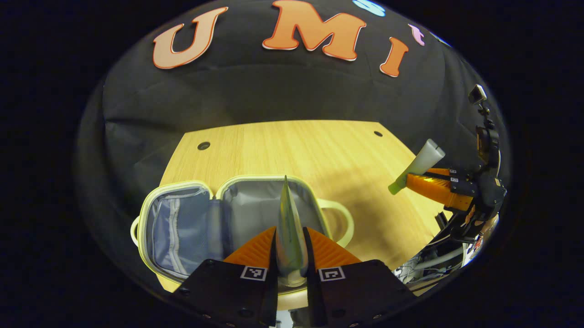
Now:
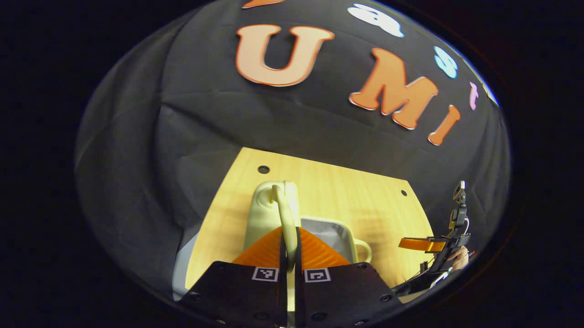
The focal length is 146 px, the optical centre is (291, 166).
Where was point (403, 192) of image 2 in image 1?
[377, 133]
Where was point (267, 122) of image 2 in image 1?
[193, 98]
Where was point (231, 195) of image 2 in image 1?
[172, 180]
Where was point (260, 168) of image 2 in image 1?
[200, 146]
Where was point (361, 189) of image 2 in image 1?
[322, 139]
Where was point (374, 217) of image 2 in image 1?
[350, 165]
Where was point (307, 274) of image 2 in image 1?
on the gripper
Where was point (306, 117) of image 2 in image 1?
[225, 77]
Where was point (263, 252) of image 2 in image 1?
on the gripper
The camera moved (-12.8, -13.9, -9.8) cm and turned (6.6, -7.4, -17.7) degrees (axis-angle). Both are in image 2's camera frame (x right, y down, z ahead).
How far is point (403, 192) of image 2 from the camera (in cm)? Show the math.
Match in image 1: (377, 133)
Lens distortion: too large to triangulate
Depth by eye ≈ 73.1 cm
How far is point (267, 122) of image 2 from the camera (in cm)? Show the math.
Match in image 1: (193, 98)
Lens distortion: too large to triangulate
Depth by eye ≈ 62.5 cm
